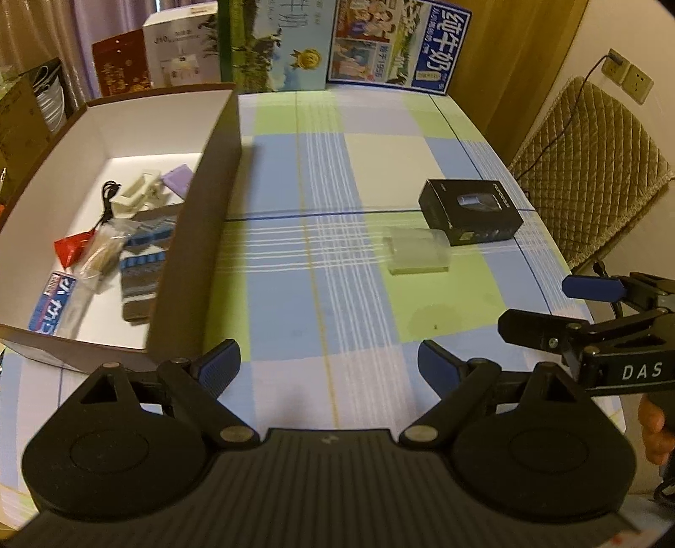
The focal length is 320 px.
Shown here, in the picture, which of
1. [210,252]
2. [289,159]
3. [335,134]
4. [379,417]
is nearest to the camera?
[379,417]

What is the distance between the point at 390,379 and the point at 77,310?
335 millimetres

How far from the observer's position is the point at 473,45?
1.921ft

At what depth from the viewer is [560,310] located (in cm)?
33.8

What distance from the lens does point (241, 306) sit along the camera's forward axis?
0.996 ft

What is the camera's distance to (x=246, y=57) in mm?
456

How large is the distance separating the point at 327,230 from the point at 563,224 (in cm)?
76.7

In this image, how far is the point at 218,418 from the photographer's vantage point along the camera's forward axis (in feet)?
0.211

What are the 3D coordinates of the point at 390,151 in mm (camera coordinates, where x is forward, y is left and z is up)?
(465, -96, 180)

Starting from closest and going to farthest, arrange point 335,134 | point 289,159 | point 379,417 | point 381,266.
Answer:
point 379,417 < point 381,266 < point 289,159 < point 335,134

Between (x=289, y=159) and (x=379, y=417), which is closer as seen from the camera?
(x=379, y=417)

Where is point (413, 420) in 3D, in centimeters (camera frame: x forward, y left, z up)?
(25.5, -7.7, -14.1)

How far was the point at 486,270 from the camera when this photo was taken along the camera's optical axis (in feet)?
1.182

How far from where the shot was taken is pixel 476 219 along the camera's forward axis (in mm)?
348

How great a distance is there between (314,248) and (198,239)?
0.137 meters

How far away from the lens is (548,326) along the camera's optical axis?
0.131 metres

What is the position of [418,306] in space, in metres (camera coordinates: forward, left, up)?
(0.324, -0.095, -0.043)

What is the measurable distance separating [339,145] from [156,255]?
12.24 inches

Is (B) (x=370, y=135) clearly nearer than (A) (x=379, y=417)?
No

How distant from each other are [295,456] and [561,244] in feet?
3.179

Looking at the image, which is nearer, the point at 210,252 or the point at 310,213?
the point at 210,252

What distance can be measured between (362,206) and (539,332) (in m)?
0.289

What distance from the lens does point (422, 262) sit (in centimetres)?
33.7
